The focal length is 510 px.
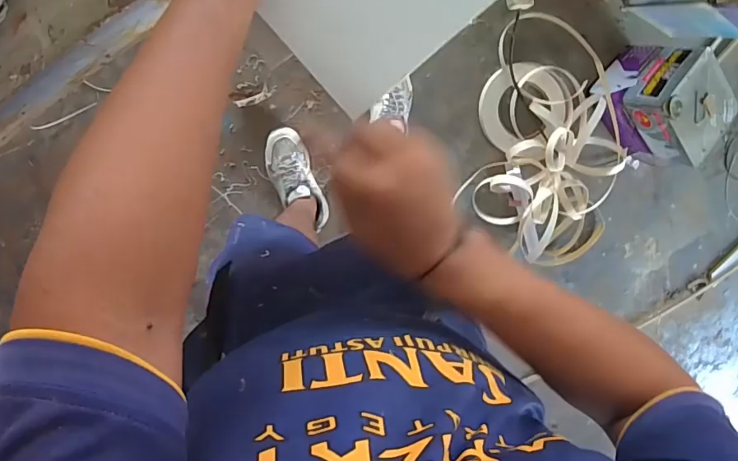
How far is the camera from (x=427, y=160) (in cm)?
35.4

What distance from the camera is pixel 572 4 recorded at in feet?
4.205

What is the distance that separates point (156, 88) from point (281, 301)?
0.326m

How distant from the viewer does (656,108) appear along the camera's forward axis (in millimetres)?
1080

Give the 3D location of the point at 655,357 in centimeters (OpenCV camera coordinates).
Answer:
(21.0, 10.2, 32.7)

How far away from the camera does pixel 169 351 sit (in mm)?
202

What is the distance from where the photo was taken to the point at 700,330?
6.031 ft

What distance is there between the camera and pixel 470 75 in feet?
4.237

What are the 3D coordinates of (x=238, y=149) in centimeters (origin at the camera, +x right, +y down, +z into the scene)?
(-32.4, -19.5, 122.5)

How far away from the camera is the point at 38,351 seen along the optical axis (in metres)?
0.148

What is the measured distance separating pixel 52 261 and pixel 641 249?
1785 mm

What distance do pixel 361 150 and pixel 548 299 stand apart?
0.171 metres

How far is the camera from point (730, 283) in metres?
1.776

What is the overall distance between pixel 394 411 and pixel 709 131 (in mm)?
1228

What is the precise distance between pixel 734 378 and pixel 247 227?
257.8cm

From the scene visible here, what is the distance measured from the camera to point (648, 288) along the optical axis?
5.447ft

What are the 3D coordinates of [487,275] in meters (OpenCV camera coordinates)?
(0.084, 0.033, 0.357)
